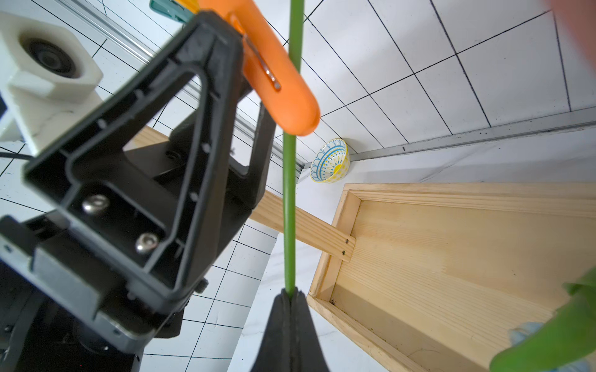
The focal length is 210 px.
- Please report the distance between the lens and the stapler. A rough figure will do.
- I can't see the stapler here.
- Give a pixel on the patterned bowl, and its distance along the optical axis in centimeters.
- column 330, row 159, 56cm
- Find the distance between the spot at column 510, row 118 and the camera. A rough figure will do.
- 31cm
